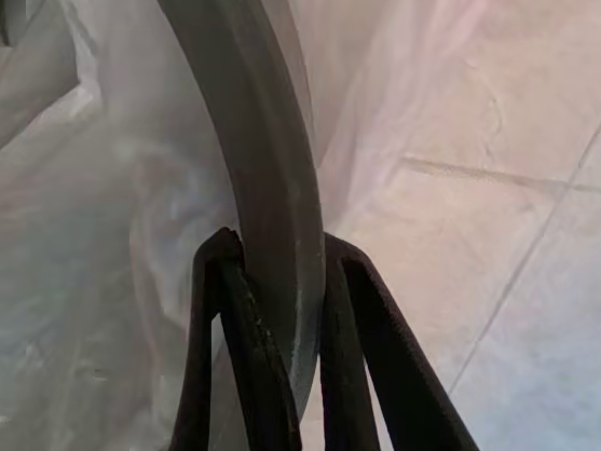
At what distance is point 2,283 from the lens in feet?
0.607

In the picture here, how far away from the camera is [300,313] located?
0.115 metres

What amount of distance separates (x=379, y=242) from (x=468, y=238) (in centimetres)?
6.3

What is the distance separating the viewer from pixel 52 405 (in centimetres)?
17.4

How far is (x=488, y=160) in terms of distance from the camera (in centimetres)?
45.6

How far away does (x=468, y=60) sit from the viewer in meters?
0.419

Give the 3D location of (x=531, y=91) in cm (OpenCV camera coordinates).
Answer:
(13.5, -7.9, 43.2)

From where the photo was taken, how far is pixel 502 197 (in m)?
0.475

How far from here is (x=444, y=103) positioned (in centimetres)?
43.1

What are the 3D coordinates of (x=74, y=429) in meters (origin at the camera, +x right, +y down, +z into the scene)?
(-0.058, 0.052, 0.170)

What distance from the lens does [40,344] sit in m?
0.180

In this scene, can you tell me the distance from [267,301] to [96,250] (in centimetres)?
8.5

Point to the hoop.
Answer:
(245, 108)

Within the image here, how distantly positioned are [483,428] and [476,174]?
278 mm
